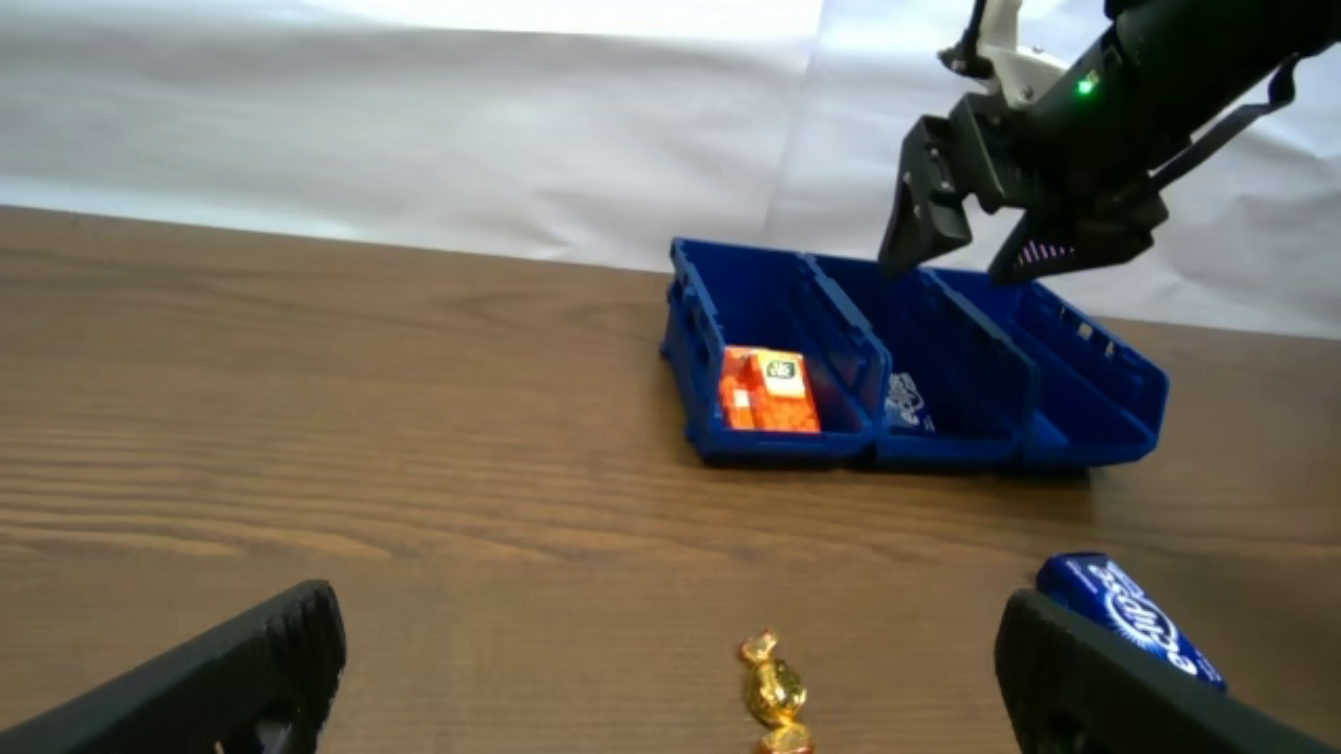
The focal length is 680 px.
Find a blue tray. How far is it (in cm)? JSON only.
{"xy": [1031, 388], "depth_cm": 39.8}
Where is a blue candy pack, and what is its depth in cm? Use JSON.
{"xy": [1082, 579], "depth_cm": 33.2}
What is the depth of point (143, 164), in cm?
51.7
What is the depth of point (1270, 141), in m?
0.628
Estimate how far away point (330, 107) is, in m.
0.512
